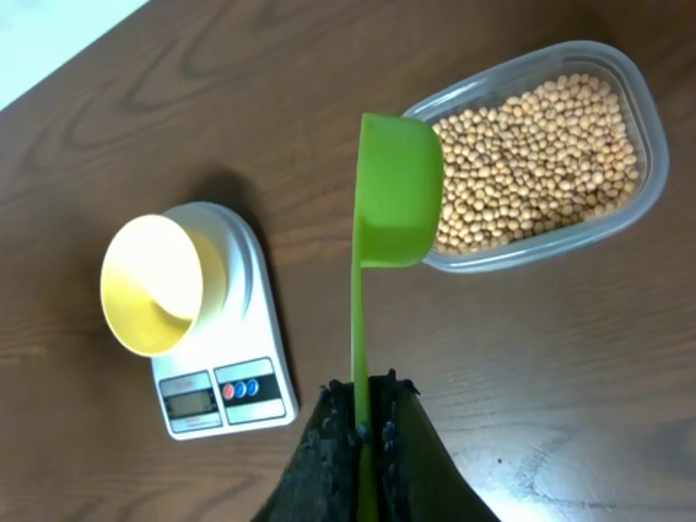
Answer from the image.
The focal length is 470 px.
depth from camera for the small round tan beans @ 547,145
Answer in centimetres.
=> Looks like 30.0 centimetres.
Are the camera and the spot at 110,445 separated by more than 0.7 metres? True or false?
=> false
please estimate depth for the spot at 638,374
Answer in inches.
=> Roughly 12.3 inches.
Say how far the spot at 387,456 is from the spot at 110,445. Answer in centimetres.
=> Estimated: 56.7 centimetres.
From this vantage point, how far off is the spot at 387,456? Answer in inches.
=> Close to 2.7 inches.
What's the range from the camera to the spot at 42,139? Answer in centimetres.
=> The camera is 61.3 centimetres from the spot at 42,139.
